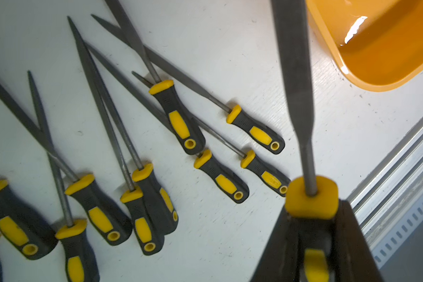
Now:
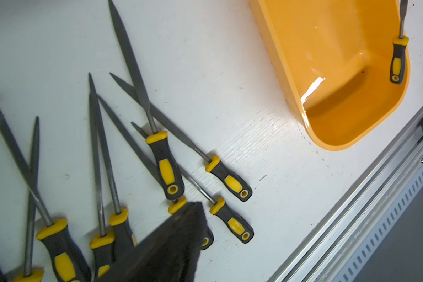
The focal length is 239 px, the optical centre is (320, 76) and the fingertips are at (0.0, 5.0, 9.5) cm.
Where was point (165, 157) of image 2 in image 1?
[174, 109]
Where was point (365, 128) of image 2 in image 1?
out of view
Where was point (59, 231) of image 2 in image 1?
[85, 186]
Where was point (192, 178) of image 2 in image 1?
[213, 130]
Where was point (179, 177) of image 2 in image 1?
[196, 131]
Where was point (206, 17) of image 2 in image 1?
out of view
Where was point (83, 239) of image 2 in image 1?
[115, 193]
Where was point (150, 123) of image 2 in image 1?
[150, 71]
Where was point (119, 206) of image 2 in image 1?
[140, 162]
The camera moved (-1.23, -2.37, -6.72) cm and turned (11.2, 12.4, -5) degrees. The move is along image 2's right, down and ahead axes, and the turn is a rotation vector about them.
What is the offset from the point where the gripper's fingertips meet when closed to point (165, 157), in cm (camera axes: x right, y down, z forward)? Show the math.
Same point in image 1: (174, 109)
Lens distortion: small
Without the rotation = (174, 109) rotated by (-11.2, -12.4, 5) degrees = (75, 151)
Disparity in x = 75 - 165 = -90 px
Pixels from centre = 75 - 320 = -245 px
Depth = (focal length × move right - pixels from centre × move ahead) / disparity = (239 × (-1.23) - (-245) × (-6.72)) / (-90) = (-293.97 - 1646.4) / (-90) = -1940.37 / (-90) = 21.6 cm
Right of the camera ≈ -14.0 cm
Down from the camera ≈ 6.9 cm
From the fingertips = (right, down, depth) - fingertips = (-14.0, 6.9, 21.6) - (0.0, 5.0, 9.5) = (-14.0, 1.9, 12.1) cm
If I closed now, would that point be between the fingertips? no
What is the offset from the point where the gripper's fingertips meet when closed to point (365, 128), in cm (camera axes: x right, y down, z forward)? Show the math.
Same point in image 1: out of view, so can't triangulate
Depth ≈ 29.0 cm
Right of the camera ≈ 5.5 cm
Down from the camera ≈ 5.9 cm
From the fingertips = (right, down, depth) - fingertips = (5.5, 5.9, 29.0) - (0.0, 5.0, 9.5) = (5.5, 0.9, 19.5) cm
If I closed now, would that point be between the fingertips? no
